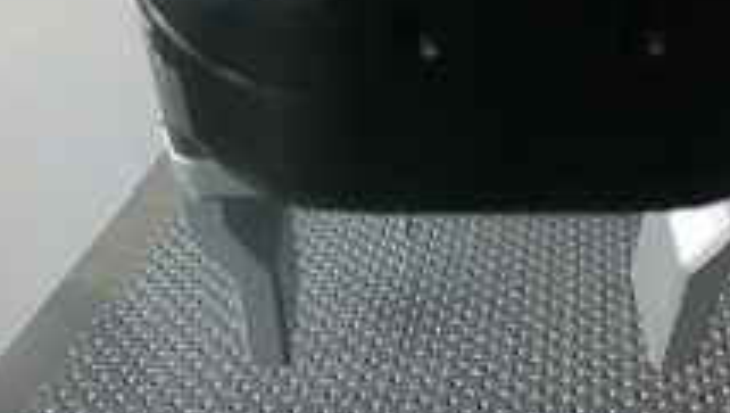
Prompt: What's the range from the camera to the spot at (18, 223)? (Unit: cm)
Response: about 178.5 cm

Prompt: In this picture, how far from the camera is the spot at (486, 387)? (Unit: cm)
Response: about 66.9 cm

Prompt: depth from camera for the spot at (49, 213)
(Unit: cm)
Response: about 176.1 cm

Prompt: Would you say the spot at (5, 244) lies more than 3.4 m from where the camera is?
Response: no

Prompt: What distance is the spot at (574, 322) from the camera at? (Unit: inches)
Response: about 28.7 in

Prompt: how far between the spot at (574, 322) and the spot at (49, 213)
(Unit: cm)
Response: about 123.5 cm

